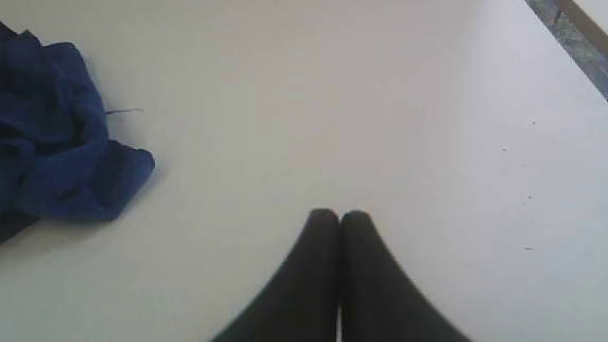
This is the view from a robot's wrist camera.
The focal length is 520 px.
The gripper's remaining advance to be level with the towel @ (53, 146) is 9.2 inches.
Taken left-right from the claw, the towel @ (53, 146) is located 7.6 inches left.
